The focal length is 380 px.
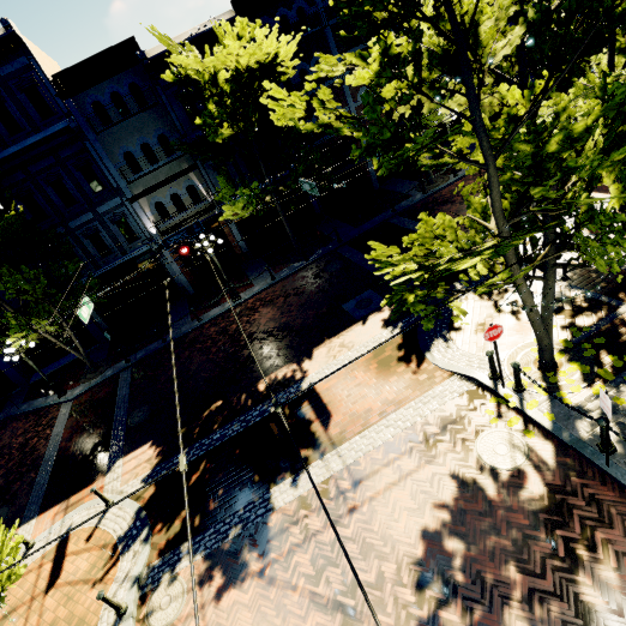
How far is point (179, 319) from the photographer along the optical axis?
1861cm

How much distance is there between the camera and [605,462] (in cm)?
763

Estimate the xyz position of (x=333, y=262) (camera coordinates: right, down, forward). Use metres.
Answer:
(0.97, -2.53, 18.84)

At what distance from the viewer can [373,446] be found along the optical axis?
32.2 ft

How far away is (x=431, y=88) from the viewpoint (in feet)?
22.5

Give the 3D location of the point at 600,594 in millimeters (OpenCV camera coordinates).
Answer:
(4390, 4316, 6344)

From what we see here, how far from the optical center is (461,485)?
8359 mm

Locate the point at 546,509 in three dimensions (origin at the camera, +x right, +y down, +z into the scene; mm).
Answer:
(4268, 3602, 7494)

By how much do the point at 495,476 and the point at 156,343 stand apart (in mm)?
15879

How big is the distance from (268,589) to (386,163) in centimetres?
849

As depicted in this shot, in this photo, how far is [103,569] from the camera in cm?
978

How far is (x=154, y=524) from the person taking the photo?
407 inches

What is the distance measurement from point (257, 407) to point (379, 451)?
453 cm

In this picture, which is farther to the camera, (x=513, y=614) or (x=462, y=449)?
(x=462, y=449)

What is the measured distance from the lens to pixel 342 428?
1063cm

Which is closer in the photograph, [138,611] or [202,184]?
[138,611]

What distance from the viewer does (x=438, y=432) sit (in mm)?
9518

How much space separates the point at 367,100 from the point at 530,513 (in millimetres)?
7698

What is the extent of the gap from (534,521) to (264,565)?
5.48 m

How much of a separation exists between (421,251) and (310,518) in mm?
6443

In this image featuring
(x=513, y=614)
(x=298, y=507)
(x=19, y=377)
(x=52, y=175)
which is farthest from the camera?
(x=19, y=377)

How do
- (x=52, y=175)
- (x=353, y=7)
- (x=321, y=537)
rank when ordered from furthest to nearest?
1. (x=52, y=175)
2. (x=321, y=537)
3. (x=353, y=7)

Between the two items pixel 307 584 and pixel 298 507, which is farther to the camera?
pixel 298 507
